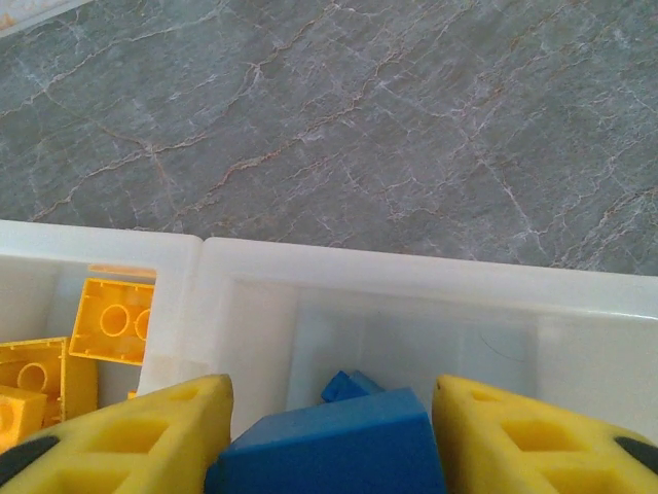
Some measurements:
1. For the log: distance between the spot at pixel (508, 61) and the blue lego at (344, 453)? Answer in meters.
0.188
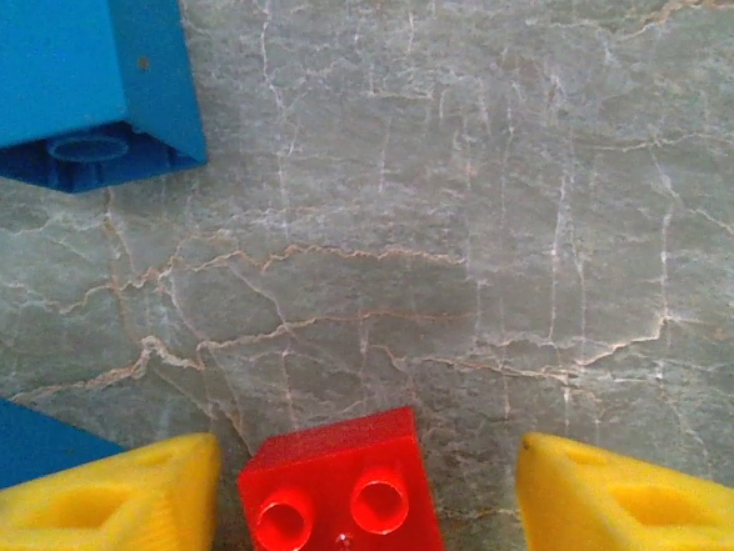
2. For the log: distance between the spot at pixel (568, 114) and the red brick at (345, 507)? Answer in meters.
0.086
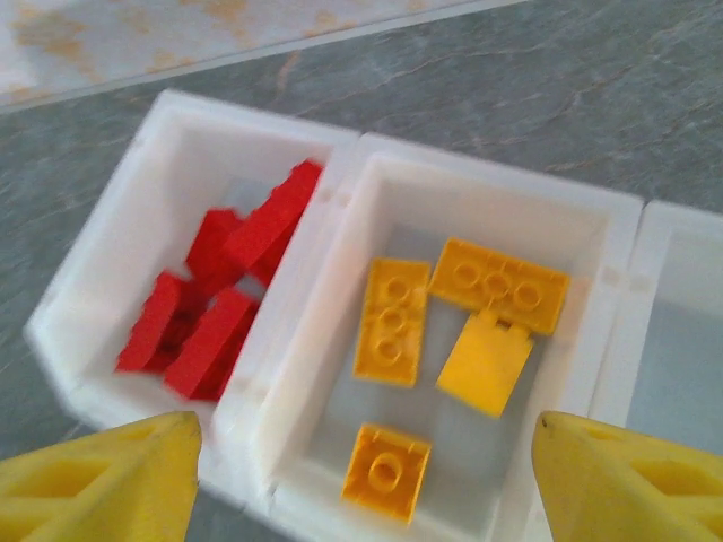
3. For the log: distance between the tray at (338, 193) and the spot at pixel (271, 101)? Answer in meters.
0.166
